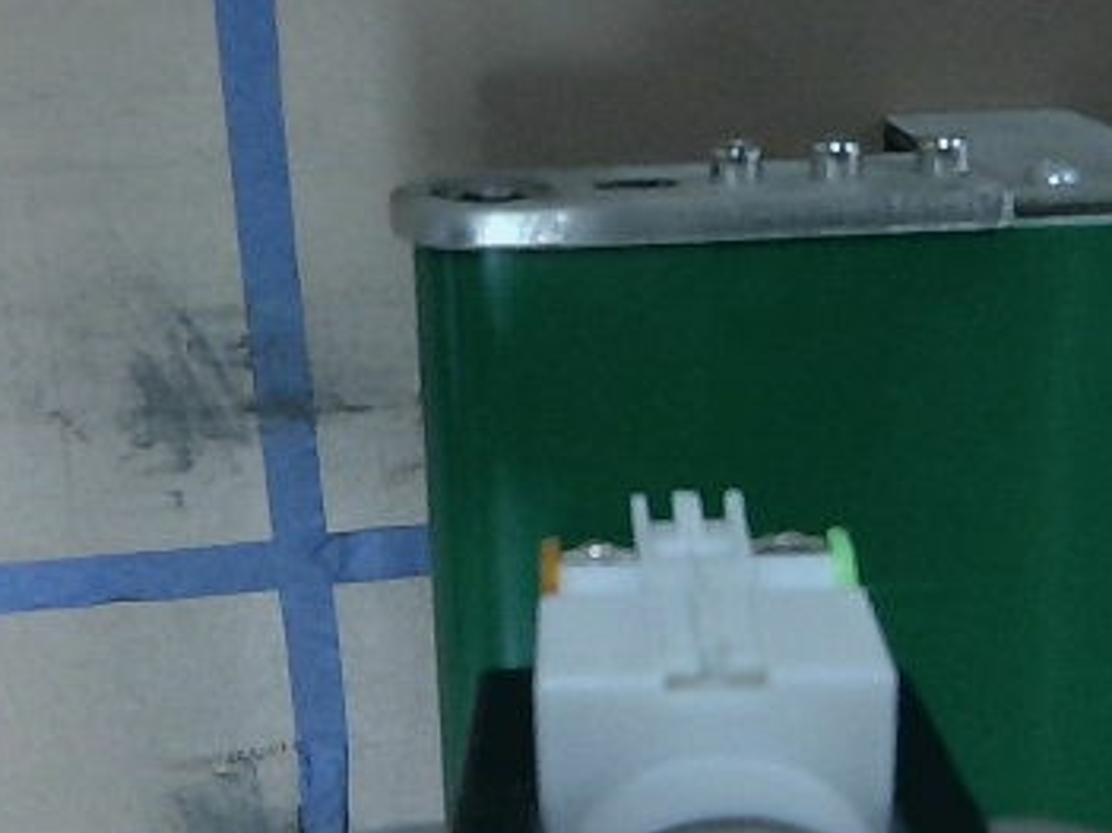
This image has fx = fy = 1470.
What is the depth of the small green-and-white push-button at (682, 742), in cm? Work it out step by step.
Physical size: about 3.0 cm
Opposite edges: (533, 747), (894, 736)
Size in the image = sqrt((894 - 533)^2 + (747 - 736)^2) = 361 px
Depth = focal length * physical size / size in the image = 1470 * 3.0 / 361 = 12.2 cm
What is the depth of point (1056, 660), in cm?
21.1
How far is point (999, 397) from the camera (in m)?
0.202
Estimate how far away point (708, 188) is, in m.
0.198
